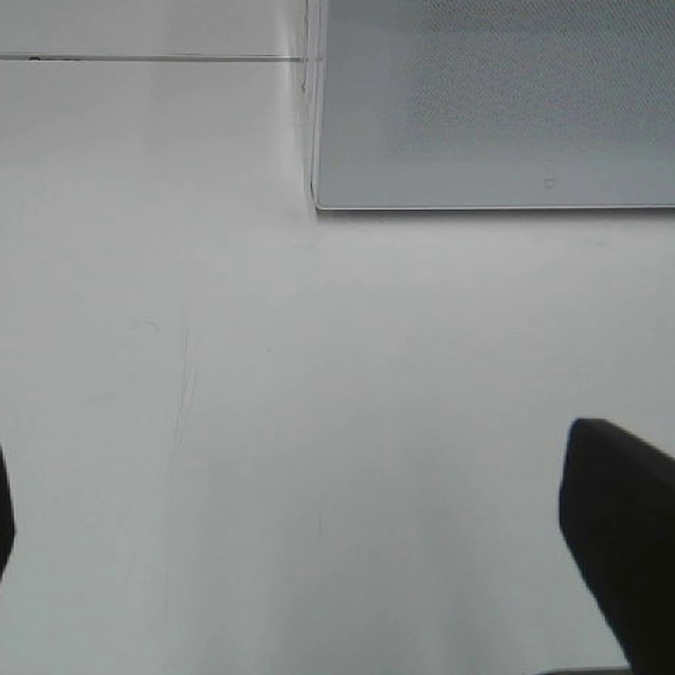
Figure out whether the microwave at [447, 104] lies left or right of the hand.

Hmm, right.

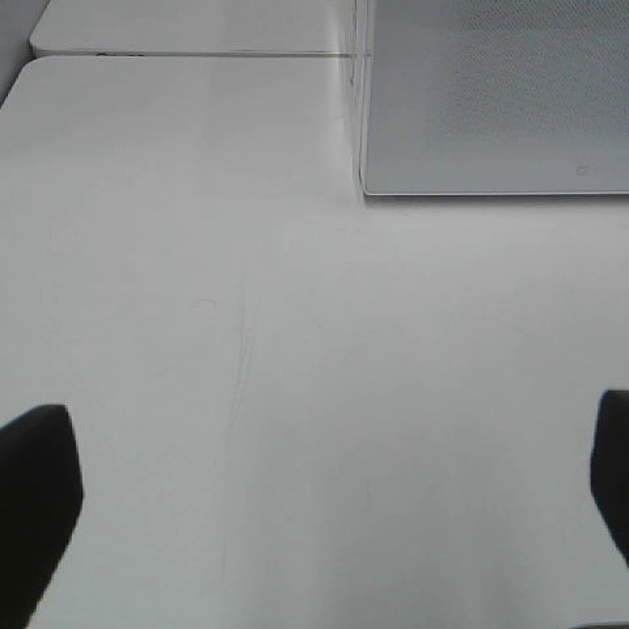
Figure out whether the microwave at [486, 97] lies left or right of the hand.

Hmm, right.

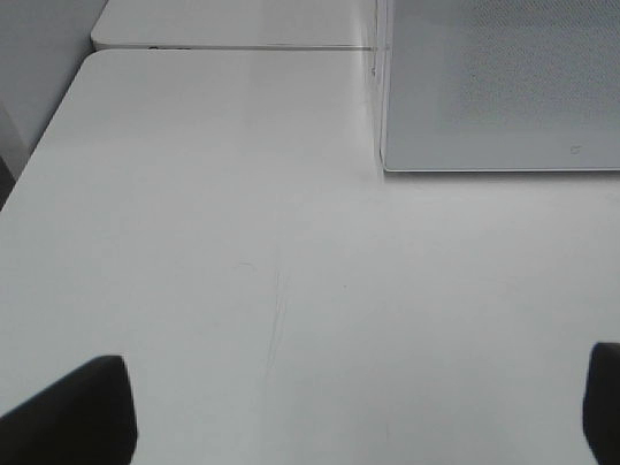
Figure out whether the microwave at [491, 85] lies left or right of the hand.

Hmm, right.

